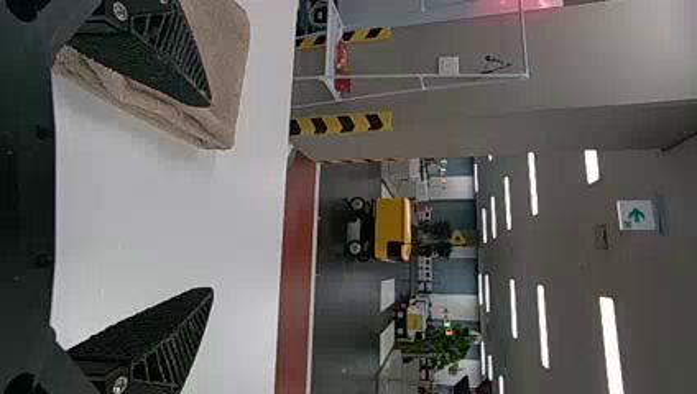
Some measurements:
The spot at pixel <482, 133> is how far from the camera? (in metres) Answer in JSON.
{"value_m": 2.50}
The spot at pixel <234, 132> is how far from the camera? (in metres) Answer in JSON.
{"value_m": 0.44}
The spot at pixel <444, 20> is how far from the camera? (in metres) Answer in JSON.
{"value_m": 2.42}
